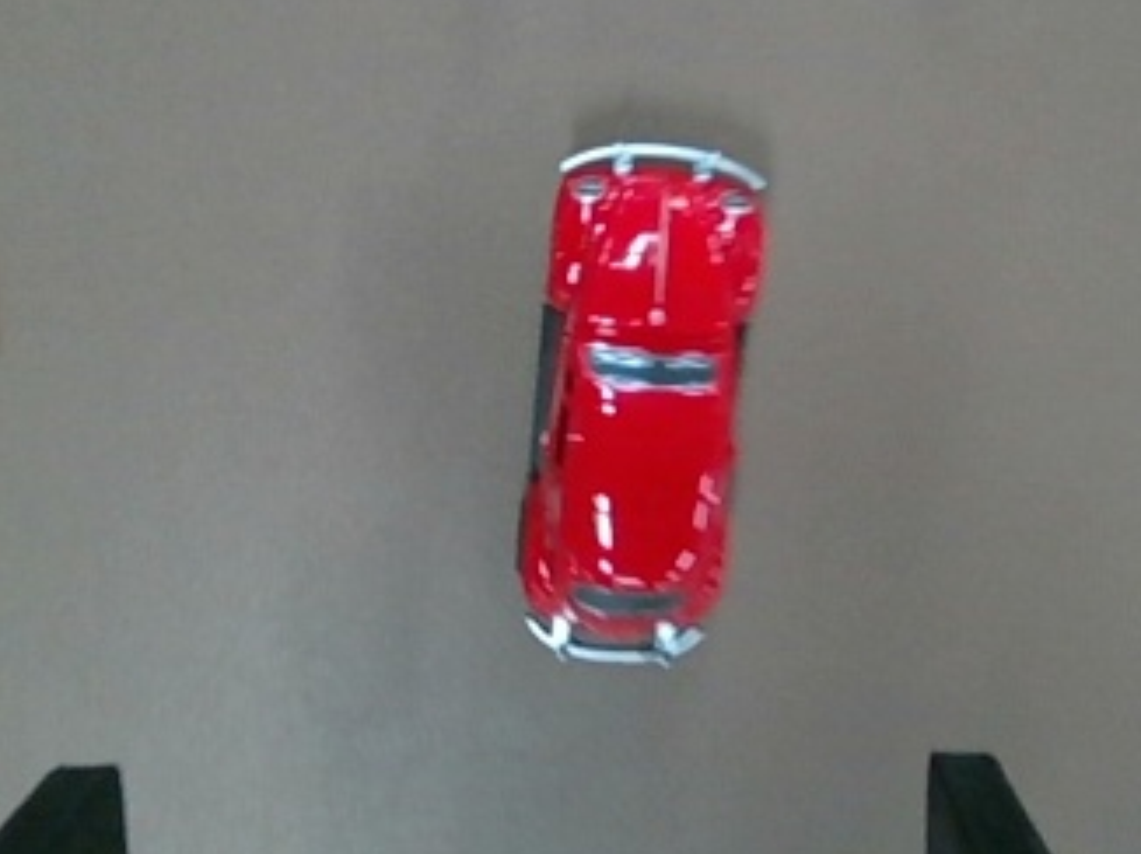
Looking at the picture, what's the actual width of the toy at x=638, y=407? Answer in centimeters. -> 4.1 centimeters.
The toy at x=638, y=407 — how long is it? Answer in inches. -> 4.5 inches.
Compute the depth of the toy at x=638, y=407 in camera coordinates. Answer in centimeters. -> 27.6 centimeters.
